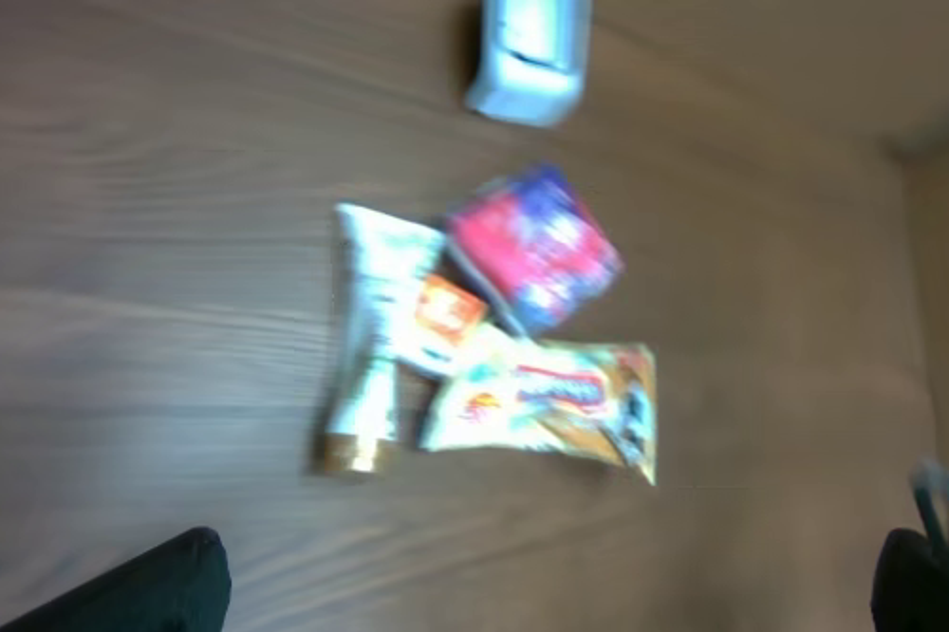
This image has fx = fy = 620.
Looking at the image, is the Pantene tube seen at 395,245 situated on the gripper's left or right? The Pantene tube seen at 395,245 is positioned to the gripper's left.
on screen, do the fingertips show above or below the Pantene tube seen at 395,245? In the photo, the fingertips are below the Pantene tube seen at 395,245.
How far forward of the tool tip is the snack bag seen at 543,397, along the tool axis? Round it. In the pointing direction, the distance still to close between the jaws and the snack bag seen at 543,397 is 15 inches.
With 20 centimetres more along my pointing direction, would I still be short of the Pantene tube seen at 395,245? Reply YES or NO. YES
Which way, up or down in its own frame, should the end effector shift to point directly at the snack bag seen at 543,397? For pointing at the snack bag seen at 543,397, the required vertical shift in the gripper's own frame is down.
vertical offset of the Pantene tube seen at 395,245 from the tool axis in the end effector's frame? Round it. The TCP, moving up or down in the gripper's own frame to center on the Pantene tube seen at 395,245, needs to go 3 inches down.
